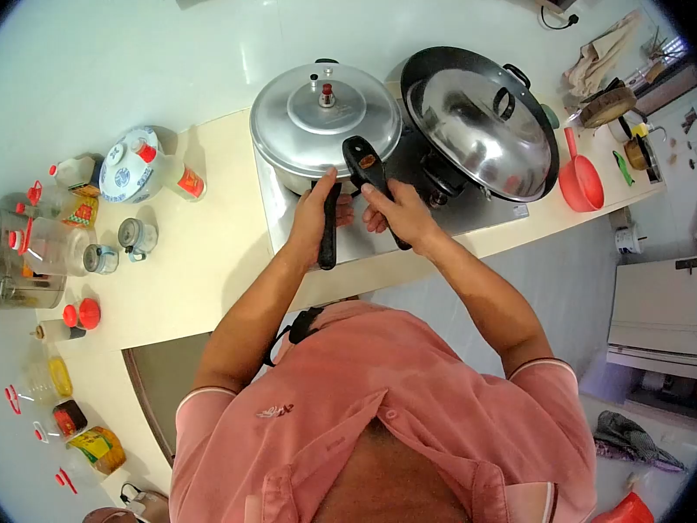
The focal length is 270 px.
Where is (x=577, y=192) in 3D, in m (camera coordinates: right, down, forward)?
(0.800, -0.242, 0.655)

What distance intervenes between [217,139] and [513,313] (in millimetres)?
799

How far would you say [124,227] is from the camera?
50.1cm

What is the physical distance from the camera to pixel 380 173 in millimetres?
401

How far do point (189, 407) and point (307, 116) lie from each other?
467mm

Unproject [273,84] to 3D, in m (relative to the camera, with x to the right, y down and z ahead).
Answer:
(-0.137, -0.336, 0.413)

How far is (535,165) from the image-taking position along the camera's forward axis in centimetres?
46.4

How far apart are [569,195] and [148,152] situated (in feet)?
3.939

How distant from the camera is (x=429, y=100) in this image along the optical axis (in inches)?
18.90

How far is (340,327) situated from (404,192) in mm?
218

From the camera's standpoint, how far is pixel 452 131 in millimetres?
473

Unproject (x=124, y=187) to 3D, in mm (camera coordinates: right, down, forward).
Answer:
(-546, -186, 468)

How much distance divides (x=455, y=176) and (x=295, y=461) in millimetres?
517

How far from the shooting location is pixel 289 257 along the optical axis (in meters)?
0.377

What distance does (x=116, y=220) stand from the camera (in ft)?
1.920

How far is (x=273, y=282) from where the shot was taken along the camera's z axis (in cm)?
36.9

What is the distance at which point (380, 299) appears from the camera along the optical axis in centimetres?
149.2
